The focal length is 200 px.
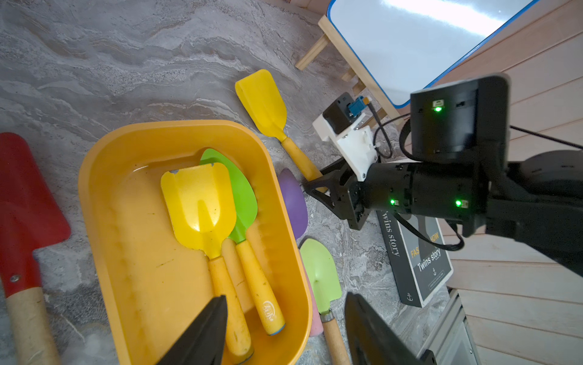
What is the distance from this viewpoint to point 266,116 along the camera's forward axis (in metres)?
0.299

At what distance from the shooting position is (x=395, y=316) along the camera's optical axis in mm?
403

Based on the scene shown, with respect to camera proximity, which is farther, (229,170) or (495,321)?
(495,321)

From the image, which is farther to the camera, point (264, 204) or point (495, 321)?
point (495, 321)

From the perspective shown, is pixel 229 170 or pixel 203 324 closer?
pixel 203 324

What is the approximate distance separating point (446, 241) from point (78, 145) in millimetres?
761

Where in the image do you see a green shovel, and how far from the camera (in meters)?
[244,196], 0.255 meters

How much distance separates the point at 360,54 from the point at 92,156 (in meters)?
0.375

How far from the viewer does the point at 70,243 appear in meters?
0.181

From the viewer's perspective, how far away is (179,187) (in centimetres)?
21.4

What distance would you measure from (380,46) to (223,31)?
24.7cm

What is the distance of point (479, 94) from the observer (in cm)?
15.6

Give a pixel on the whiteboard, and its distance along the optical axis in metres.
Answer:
(410,47), 0.324 metres

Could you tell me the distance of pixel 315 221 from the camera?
1.111 ft

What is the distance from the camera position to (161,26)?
260 millimetres

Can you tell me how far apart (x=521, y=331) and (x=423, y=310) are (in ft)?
0.859

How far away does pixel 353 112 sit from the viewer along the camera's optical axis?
0.229 meters

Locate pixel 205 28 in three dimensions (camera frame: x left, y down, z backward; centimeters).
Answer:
(11.6, -21.4, -29.4)

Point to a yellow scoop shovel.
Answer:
[198, 202]

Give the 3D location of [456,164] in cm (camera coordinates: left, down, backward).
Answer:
(-15.9, -1.9, -19.0)

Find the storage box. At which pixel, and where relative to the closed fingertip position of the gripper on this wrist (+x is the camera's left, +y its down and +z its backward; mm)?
[176,127], offset (101, -101, -93)
